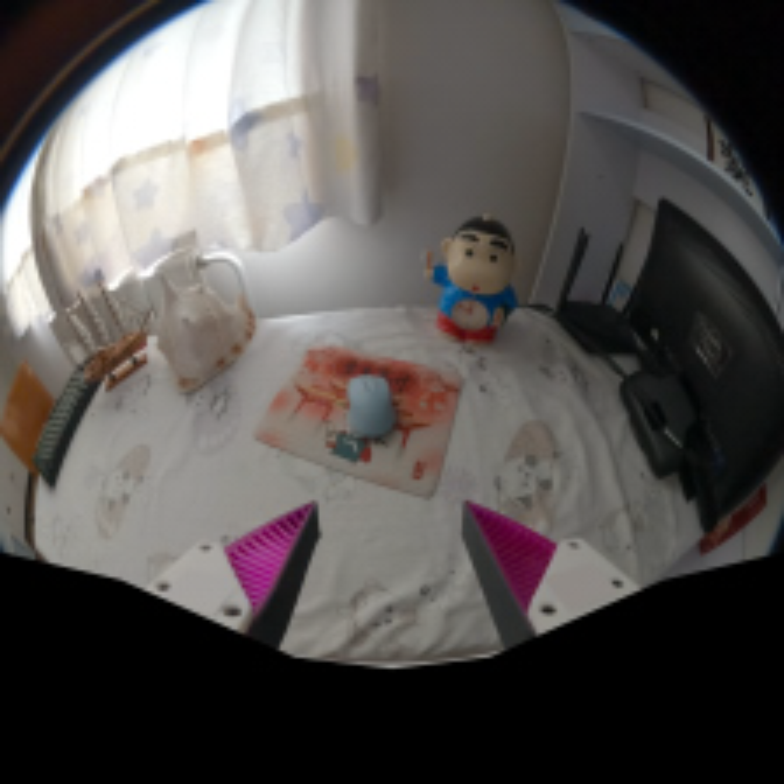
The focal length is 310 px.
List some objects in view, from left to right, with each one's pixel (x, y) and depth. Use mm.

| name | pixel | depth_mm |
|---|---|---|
| white ceramic pitcher | [201, 337] | 414 |
| red mouse pad | [306, 418] | 427 |
| light blue computer mouse | [369, 400] | 408 |
| cartoon boy figurine | [474, 274] | 411 |

